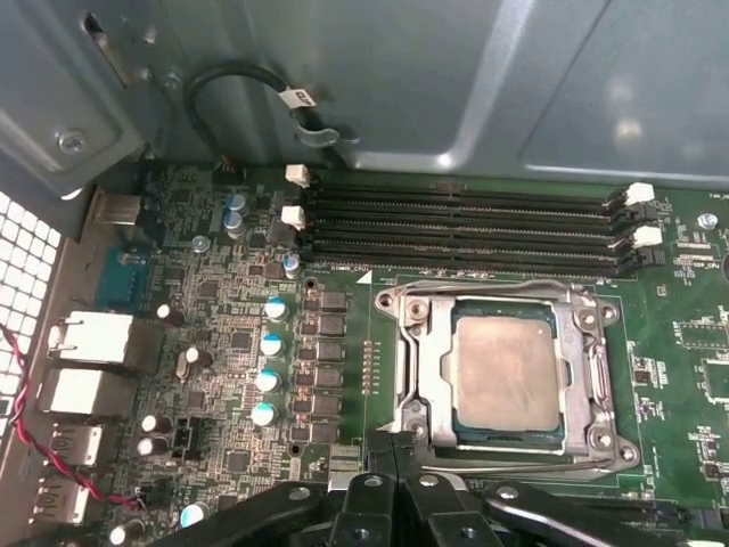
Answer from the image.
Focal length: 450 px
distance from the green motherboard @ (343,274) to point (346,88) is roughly seven centimetres
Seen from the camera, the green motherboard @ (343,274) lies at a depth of nineteen centimetres.
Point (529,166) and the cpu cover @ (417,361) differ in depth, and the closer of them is the cpu cover @ (417,361).
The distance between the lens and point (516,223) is twenty centimetres.
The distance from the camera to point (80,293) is seventeen centimetres.
